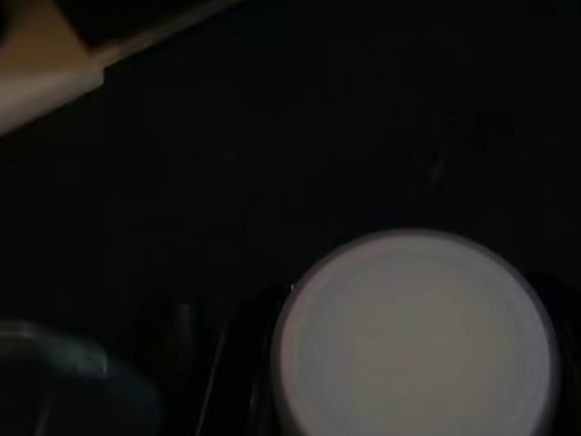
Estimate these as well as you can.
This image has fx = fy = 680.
Query: Estimate the camera's range to the white-capped bottle at <413, 373>.
Result: Roughly 3.0 in
Query: depth from camera for point <400, 125>
Result: Roughly 27.3 in
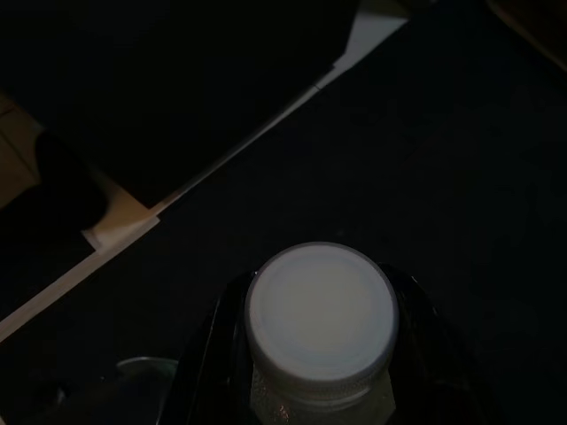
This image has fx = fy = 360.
Query: Estimate the camera's range to the white-capped bottle at <321, 324>.
Result: Roughly 2.9 in
Query: depth from camera for point <88, 26>
Result: Roughly 12.1 in
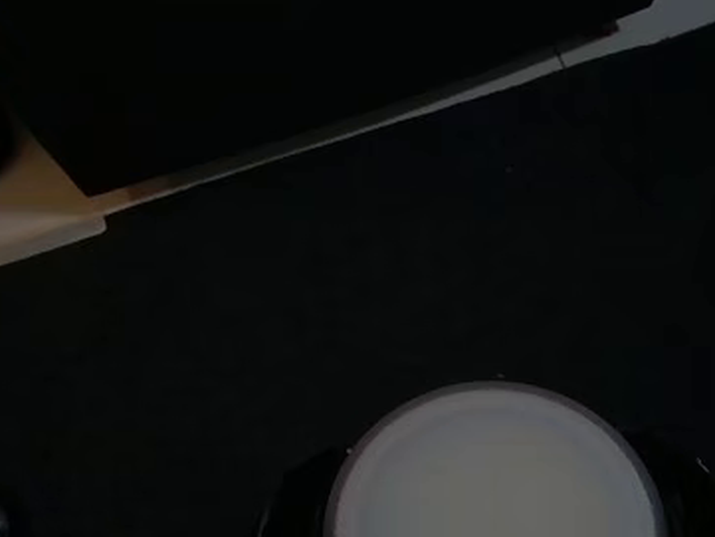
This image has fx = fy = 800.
Query: Estimate the camera's range to point <107, 234>.
Result: Roughly 27.5 in
Query: depth from camera for point <18, 510>
Result: Roughly 25.1 in
